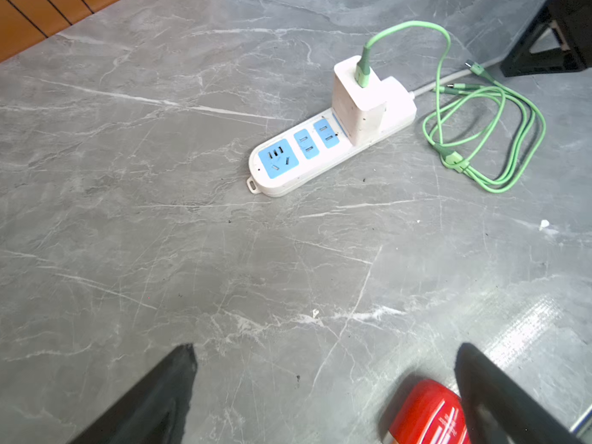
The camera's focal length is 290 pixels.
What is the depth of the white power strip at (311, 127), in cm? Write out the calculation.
Physical size: about 18.4 cm
Endpoints: (248, 163), (397, 81)
Size in pixels = sqrt((397 - 248)^2 + (163 - 81)^2) = 170 px
Depth = focal length * physical size / size in pixels = 290 * 18.4 / 170 = 31.4 cm
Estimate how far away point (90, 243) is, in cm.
30.4
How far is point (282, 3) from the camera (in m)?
0.41
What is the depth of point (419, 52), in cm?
37.1
